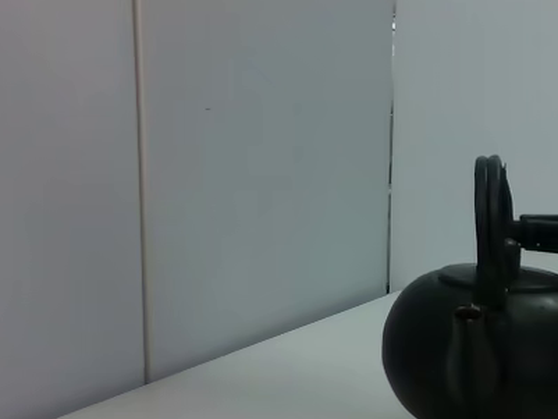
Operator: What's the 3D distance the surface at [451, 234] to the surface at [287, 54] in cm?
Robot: 30.1
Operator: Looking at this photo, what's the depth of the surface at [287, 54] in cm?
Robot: 77.6
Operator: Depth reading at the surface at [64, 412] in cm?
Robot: 59.8
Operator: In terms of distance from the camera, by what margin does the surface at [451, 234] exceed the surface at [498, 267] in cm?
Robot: 52.9
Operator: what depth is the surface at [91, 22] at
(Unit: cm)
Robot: 58.6
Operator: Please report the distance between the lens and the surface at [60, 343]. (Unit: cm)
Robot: 58.8
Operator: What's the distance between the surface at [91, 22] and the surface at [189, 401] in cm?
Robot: 27.2
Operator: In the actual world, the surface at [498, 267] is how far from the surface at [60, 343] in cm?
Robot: 31.7
